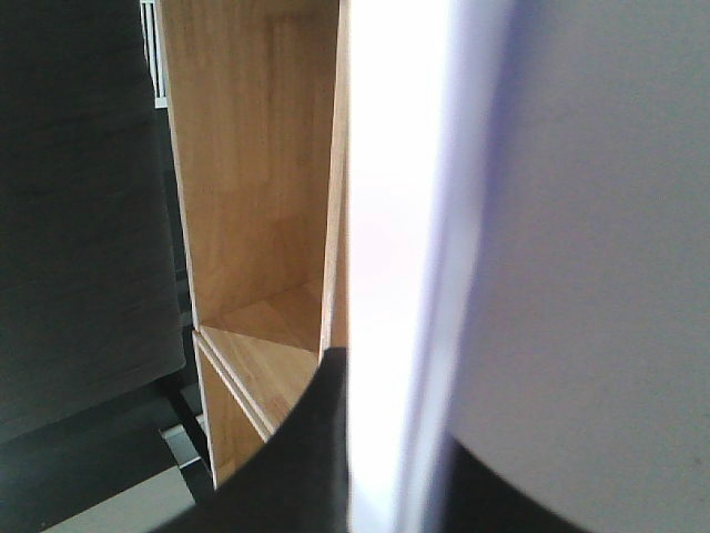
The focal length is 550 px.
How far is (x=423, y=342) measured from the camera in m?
0.076

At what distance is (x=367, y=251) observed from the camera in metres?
0.076

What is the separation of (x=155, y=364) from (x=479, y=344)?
4.079ft

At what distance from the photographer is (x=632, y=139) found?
0.673ft

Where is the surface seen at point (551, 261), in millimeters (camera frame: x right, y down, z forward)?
(88, 6, 245)

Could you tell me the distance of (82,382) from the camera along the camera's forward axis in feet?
4.204

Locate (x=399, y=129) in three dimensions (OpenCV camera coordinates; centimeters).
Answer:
(0.6, -1.6, 7.1)

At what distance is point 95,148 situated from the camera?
3.515 ft

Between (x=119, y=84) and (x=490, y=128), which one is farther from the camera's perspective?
(x=119, y=84)

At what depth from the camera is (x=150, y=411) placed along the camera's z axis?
1626 millimetres

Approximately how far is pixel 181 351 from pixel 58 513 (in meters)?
0.616

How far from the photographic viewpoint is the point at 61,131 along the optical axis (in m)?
1.026

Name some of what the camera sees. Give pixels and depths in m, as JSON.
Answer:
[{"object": "plain white paper sheet", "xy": [577, 221], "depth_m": 0.232}]

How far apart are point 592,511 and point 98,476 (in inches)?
64.53

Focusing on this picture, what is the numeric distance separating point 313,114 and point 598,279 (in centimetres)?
47.3

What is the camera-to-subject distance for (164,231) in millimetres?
1219

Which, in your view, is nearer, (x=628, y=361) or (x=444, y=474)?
(x=444, y=474)

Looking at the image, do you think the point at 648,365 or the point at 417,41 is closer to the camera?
the point at 417,41
